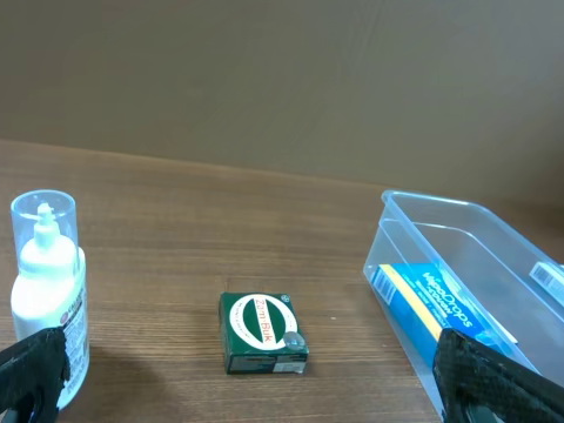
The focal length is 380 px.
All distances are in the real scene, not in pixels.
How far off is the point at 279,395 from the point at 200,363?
0.063 m

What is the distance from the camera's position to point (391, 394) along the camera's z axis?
30.6 cm

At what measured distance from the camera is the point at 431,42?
23.32 inches

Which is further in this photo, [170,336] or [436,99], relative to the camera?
[436,99]

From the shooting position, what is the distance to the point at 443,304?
1.151 feet

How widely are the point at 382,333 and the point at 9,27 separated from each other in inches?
22.55

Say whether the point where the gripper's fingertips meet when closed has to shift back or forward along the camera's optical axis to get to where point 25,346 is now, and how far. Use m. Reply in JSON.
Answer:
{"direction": "back", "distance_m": 0.018}

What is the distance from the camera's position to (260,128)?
60.6cm

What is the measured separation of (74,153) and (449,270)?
51.0 cm

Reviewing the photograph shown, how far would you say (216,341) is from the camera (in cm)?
30.8

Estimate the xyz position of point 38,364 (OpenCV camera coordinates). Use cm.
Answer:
(-5.4, 3.4, 7.9)

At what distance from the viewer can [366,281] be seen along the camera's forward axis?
0.434 metres

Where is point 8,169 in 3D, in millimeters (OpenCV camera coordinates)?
(-347, -53, 457)

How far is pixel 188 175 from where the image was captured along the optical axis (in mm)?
564

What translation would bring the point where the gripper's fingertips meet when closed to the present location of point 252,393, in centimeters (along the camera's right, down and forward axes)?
(-1.4, 9.8, 18.0)

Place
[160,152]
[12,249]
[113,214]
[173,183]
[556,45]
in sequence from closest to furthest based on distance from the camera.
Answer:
[12,249], [113,214], [173,183], [160,152], [556,45]

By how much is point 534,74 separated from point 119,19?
0.655 meters

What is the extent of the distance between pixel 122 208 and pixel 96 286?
13.8 centimetres

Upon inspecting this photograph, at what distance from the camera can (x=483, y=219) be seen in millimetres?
432

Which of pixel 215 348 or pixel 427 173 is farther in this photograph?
pixel 427 173

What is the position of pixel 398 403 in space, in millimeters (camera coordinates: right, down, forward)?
(90, 149, 300)

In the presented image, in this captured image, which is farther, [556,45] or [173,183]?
[556,45]

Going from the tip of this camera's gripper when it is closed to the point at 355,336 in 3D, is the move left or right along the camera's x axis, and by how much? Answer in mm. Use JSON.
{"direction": "right", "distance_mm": 74}

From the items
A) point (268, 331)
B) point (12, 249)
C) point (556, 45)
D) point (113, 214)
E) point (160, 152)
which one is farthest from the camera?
point (556, 45)

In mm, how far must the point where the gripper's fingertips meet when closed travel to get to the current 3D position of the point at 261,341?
205

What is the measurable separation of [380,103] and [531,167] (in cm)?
36.2

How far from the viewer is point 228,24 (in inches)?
20.35
